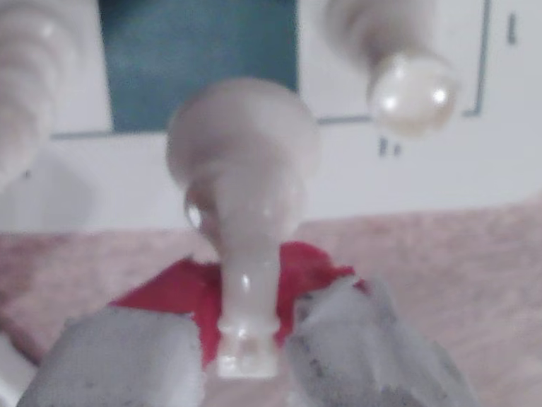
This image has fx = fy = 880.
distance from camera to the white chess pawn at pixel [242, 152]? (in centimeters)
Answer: approximately 11.5 cm
